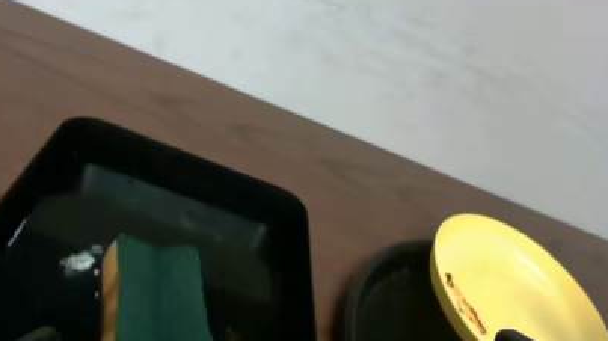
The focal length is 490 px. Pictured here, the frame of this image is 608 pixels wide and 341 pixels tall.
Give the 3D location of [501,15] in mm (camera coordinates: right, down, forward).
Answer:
(228, -179, 584)

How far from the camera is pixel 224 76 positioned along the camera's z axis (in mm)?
592

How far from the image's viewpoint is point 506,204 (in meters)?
0.71

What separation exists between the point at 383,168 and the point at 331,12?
7.70 inches

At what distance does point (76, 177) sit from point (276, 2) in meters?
0.31

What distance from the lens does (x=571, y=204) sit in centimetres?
74.0

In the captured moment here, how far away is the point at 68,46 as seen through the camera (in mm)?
506

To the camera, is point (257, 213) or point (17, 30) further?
point (17, 30)

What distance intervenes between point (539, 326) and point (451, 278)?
0.10 meters

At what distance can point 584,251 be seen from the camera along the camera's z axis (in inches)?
27.56

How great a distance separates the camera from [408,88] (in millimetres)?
620

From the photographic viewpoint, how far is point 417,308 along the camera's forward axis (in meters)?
0.40

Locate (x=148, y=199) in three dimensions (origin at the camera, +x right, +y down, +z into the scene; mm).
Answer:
(-117, 22, 362)

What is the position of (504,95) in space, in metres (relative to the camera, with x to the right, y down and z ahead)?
(0.253, -0.094, 0.637)

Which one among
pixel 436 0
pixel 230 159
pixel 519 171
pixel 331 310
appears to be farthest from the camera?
pixel 519 171

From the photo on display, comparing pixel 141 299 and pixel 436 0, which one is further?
pixel 436 0

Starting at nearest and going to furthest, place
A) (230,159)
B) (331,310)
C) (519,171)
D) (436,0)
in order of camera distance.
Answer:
(331,310), (230,159), (436,0), (519,171)

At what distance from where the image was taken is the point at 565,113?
0.66m

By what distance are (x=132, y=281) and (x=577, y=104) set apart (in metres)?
0.61

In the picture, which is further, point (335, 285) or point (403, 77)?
point (403, 77)

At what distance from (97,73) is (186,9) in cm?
12.8

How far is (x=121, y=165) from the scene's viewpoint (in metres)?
0.36

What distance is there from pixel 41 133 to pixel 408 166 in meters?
0.44
